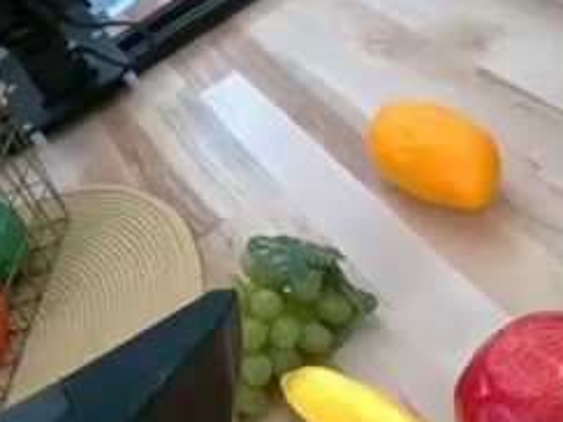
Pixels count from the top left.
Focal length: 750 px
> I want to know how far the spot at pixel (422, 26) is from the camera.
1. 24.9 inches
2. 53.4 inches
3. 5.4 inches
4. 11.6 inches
1. 24.9 inches
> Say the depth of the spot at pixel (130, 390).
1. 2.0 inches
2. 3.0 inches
2. 3.0 inches
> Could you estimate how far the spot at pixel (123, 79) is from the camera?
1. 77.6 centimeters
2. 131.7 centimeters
1. 77.6 centimeters
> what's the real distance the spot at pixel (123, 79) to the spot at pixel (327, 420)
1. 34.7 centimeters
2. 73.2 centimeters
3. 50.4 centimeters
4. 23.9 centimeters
3. 50.4 centimeters
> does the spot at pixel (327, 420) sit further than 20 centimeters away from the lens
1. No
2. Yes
2. Yes
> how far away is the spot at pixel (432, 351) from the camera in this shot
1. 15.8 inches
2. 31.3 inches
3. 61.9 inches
1. 15.8 inches
